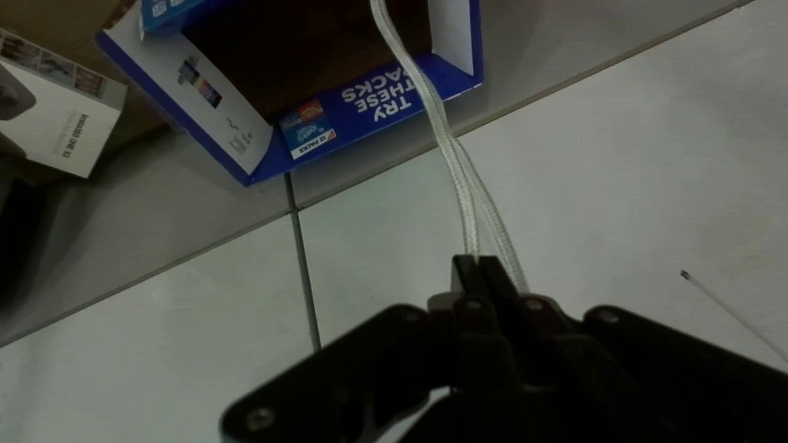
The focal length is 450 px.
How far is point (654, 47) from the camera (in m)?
0.425
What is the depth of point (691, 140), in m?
0.355
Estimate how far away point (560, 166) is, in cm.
38.2
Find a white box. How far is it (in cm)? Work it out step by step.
Pixel: (68, 122)
Edge pixels: (20, 157), (67, 58)
Size in pixels = sqrt((67 - 20)**2 + (157 - 58)**2) = 110 px
True size ~ 12.7 cm
Distance from the camera = focal length * true size / size in pixels = 450 * 12.7 / 110 = 52.0 cm
